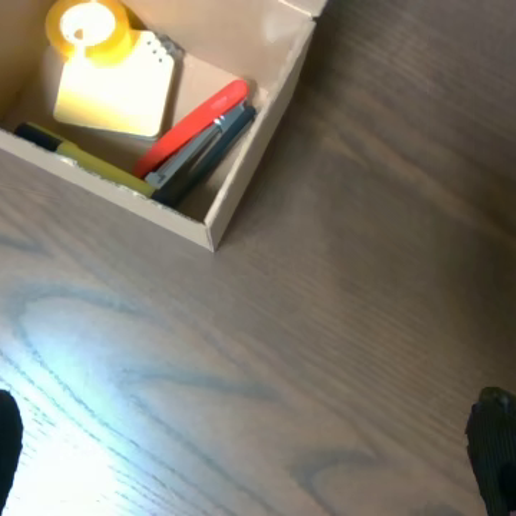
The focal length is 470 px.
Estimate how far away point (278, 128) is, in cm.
35.2
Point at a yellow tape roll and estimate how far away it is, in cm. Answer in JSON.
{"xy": [89, 30], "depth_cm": 33.2}
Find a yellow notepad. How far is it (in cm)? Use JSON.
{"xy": [111, 99], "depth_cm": 33.6}
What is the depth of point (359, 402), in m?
0.330
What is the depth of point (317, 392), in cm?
33.0
